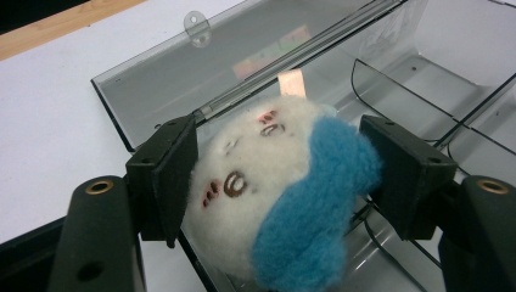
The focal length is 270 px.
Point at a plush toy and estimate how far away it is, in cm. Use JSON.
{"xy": [287, 166], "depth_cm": 6.6}
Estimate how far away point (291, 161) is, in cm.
6.6
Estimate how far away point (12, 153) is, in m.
0.17
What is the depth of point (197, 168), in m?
0.08
